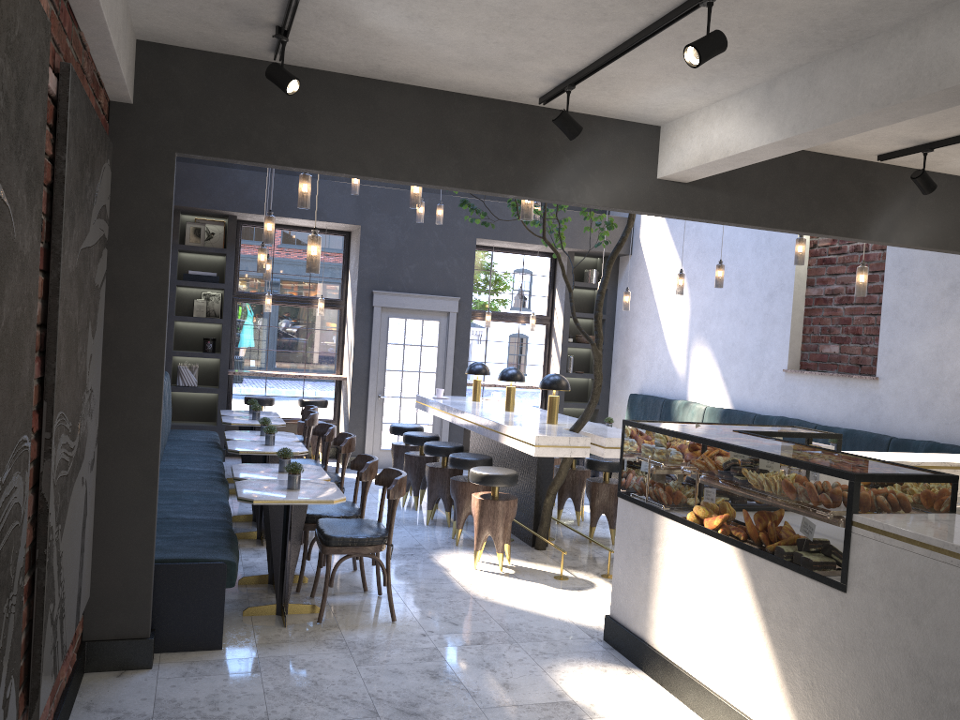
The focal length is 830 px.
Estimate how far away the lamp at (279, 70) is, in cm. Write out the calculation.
Edges: (283, 49), (290, 95)
True span ≈ 20.2 cm
Span in the image = sqrt((290 - 283)^2 + (95 - 49)^2) = 47 px
Distance = focal length * true span / span in the image = 830 * 20.2 / 47 = 356.7 cm
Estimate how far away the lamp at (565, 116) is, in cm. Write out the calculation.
Edges: (566, 89), (577, 136)
True span ≈ 23.8 cm
Span in the image = sqrt((577 - 566)^2 + (136 - 89)^2) = 48 px
Distance = focal length * true span / span in the image = 830 * 23.8 / 48 = 411.5 cm
